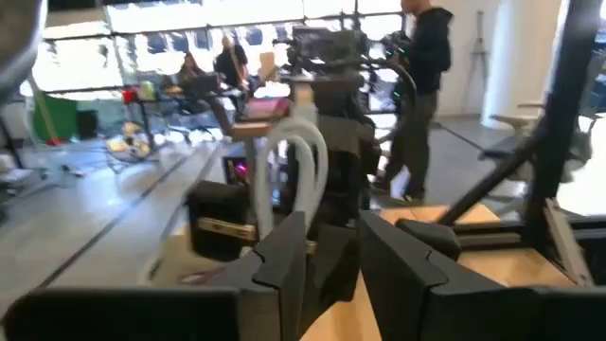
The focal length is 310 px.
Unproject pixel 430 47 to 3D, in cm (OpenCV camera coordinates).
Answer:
(77.9, -78.1, 189.7)

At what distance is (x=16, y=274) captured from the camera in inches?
80.67

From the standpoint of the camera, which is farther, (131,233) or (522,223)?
(131,233)

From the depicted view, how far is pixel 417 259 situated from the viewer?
0.07 m

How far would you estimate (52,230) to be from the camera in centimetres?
257.3

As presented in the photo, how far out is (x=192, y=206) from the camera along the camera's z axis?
0.22m

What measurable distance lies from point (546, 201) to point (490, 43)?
4710 mm

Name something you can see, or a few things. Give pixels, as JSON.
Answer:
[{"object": "cable", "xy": [307, 169]}, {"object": "person", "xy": [421, 84]}]

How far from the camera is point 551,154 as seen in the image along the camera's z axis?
1.697 ft

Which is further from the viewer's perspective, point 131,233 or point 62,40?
point 62,40

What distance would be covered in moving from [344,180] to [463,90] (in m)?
5.19

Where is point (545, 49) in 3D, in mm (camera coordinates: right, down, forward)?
(2871, -1474, 3617)

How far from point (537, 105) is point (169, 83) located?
370.4 cm

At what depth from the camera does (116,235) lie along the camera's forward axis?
2.43 metres

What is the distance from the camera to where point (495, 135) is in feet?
13.04

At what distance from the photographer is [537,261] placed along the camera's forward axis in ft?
1.81

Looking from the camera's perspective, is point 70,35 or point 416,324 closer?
point 416,324

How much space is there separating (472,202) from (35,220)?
11.746 feet
